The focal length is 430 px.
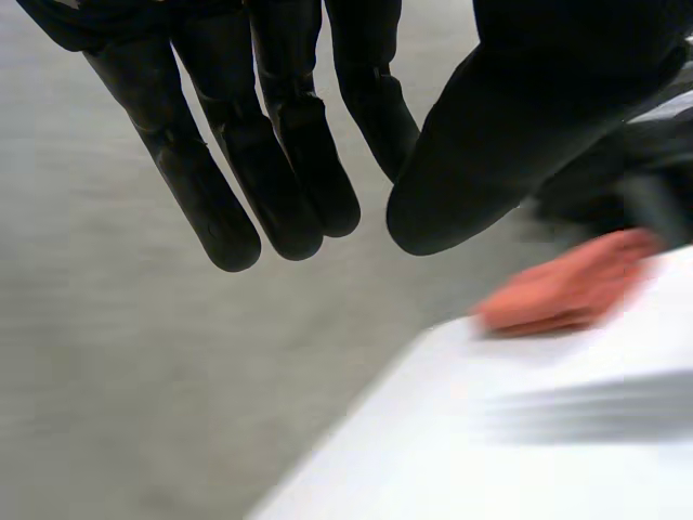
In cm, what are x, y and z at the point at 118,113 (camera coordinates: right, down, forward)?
(-36.7, -24.2, 67.7)

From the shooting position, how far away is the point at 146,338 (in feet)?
1.951

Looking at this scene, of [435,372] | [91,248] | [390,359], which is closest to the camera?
[91,248]

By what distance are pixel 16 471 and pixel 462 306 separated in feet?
2.990

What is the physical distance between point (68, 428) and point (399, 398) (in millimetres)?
456

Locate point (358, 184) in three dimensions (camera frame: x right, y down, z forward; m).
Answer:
(0.026, -0.183, 0.989)

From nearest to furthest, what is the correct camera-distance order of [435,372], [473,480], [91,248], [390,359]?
[473,480], [91,248], [435,372], [390,359]

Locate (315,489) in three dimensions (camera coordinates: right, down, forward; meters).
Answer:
(-0.042, 0.299, 0.560)

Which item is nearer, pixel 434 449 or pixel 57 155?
pixel 434 449

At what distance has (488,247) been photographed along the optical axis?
1258mm

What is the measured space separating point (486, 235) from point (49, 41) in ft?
3.625

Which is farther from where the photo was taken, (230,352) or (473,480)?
(230,352)

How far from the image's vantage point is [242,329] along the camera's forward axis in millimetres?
689

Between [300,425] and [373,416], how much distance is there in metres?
0.122

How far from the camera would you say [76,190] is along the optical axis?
60.1cm

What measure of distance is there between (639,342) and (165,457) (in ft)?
1.948

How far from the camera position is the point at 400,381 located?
2.474 ft

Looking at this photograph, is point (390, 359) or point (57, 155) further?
point (390, 359)

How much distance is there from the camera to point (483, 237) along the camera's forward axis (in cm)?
125.4

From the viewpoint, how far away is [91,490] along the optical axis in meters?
0.502

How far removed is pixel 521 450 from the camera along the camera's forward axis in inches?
15.82

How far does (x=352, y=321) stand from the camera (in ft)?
2.752

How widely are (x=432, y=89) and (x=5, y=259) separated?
1227mm
